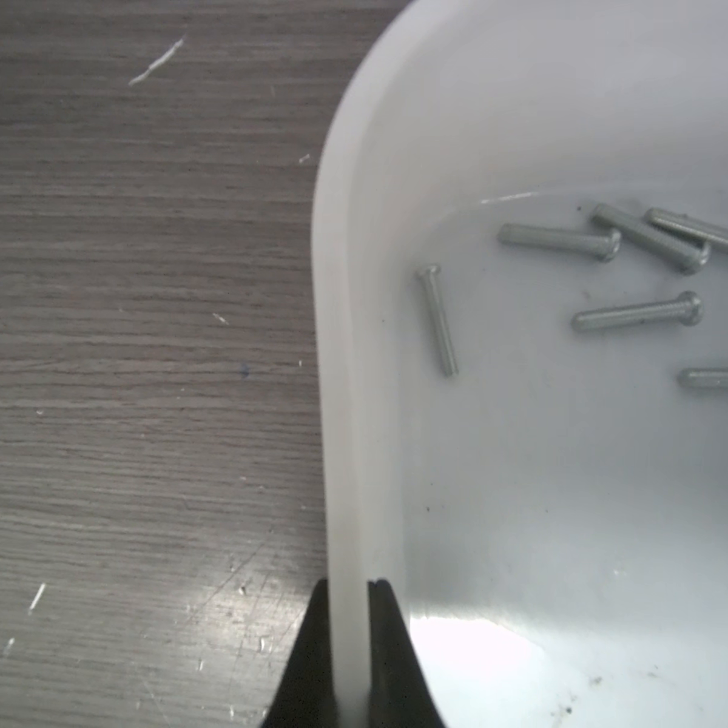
1. Tell me if the screws is further right than the fingers. Return JSON.
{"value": true}
2. For the screws, give the up-or-down offset from the gripper's boresight in the wrist image. [centimetres] Return JSON. Count up as positive.
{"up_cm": 4.6}
3. how far forward must the claw go to be level with the screws
[centimetres] Return JSON.
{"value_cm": 5.6}
